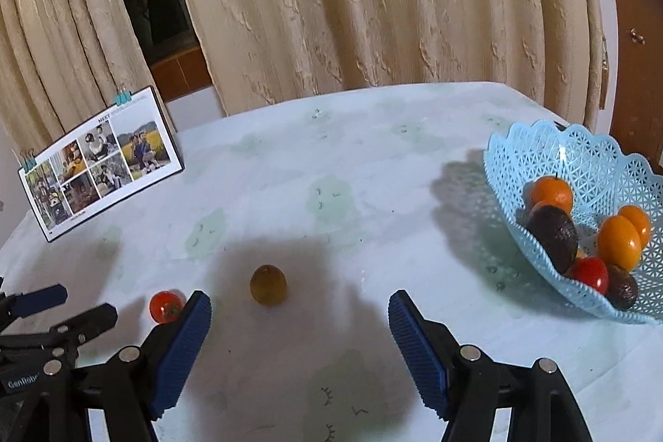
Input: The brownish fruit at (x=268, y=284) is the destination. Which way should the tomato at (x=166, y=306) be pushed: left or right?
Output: right
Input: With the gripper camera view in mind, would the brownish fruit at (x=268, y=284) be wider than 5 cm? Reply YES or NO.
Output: NO
